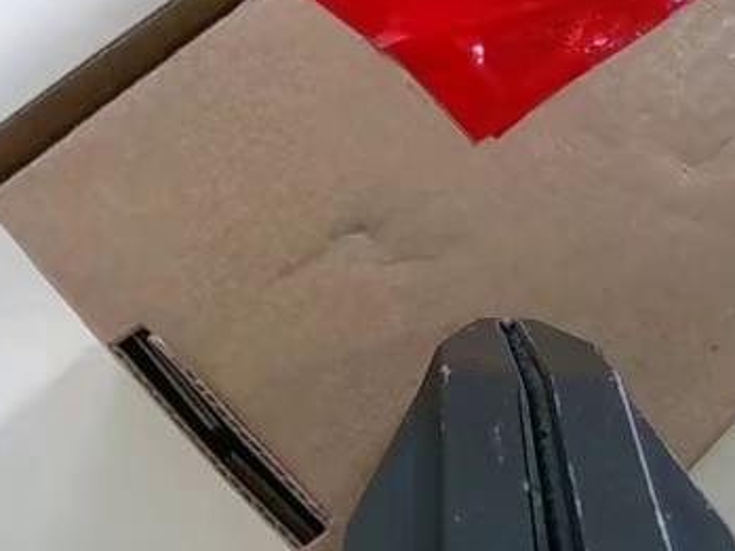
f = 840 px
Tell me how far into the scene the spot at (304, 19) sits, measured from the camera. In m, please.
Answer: 0.119 meters
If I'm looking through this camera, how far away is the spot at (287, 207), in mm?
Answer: 110 millimeters
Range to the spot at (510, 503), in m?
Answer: 0.063 meters
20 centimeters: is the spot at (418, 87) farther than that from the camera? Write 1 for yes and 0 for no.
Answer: 0
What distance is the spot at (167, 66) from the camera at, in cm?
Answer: 11.6 centimeters
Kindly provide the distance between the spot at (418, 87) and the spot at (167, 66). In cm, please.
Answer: 3.4 centimeters
